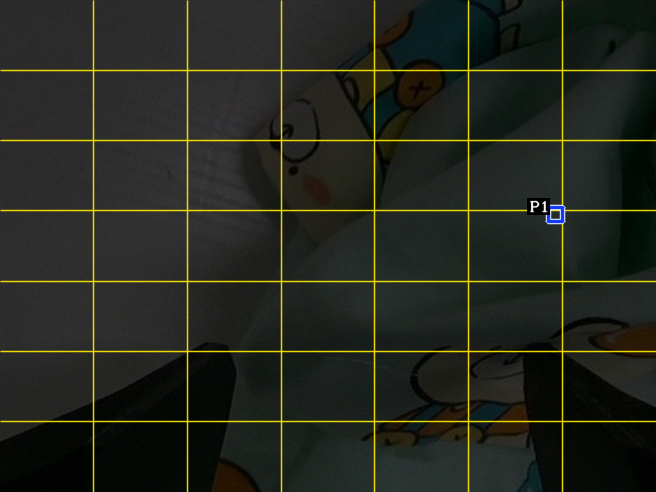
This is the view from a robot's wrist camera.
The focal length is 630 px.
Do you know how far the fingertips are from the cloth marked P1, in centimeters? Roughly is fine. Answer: 5
